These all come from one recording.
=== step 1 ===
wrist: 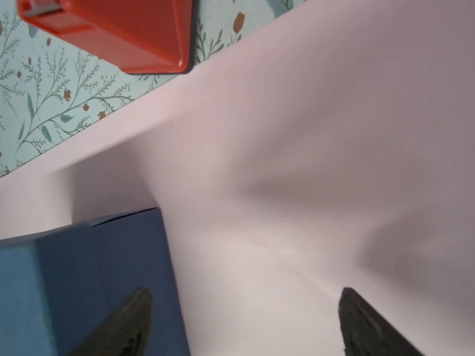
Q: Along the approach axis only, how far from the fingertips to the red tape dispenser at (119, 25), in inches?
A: 2 inches
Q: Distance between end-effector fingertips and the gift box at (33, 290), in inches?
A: 4 inches
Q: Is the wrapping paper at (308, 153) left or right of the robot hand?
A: right
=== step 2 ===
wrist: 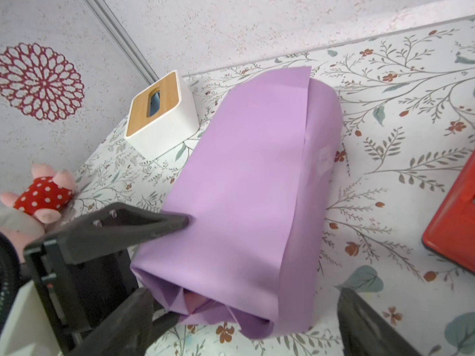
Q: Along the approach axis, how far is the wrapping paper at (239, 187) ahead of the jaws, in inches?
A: 4 inches
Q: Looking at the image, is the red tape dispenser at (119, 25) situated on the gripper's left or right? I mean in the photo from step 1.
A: left
